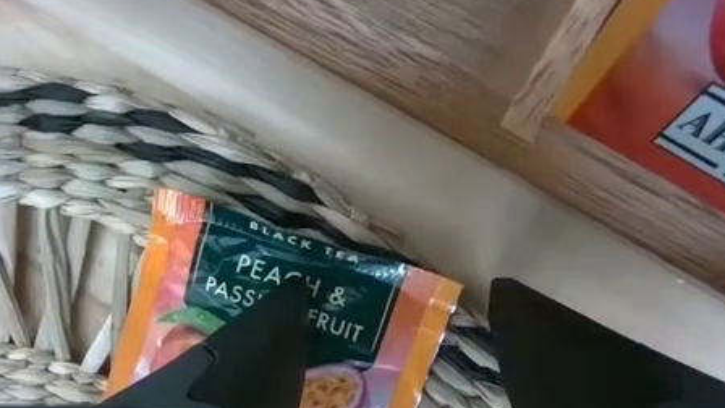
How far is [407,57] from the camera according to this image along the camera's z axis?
0.354ft

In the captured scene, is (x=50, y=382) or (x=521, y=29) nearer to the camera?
(x=521, y=29)

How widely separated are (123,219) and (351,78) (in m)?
0.060

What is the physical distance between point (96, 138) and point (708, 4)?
0.118 metres

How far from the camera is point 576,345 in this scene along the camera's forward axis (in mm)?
75

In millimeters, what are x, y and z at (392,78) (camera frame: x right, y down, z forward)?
(6, -26, 110)

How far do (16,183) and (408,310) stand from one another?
0.094 metres

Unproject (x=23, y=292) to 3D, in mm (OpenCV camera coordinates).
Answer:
(-82, 21, 124)

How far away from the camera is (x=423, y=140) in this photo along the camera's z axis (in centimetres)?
11.4

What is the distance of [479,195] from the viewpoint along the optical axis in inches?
4.52

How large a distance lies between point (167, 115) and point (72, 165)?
0.082ft

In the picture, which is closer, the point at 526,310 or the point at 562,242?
the point at 526,310

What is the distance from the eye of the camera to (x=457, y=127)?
110 mm

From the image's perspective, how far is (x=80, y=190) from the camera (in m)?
0.118

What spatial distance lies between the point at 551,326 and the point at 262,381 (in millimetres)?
44

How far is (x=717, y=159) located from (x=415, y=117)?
55 millimetres

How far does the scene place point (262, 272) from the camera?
0.112 m

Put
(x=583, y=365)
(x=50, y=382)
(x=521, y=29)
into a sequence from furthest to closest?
(x=50, y=382) > (x=521, y=29) > (x=583, y=365)

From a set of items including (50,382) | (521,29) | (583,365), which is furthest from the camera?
(50,382)

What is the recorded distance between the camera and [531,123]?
2.57 inches

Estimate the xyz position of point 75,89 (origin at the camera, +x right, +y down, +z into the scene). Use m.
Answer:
(-0.067, -0.026, 0.119)

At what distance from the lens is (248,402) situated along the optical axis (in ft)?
0.213
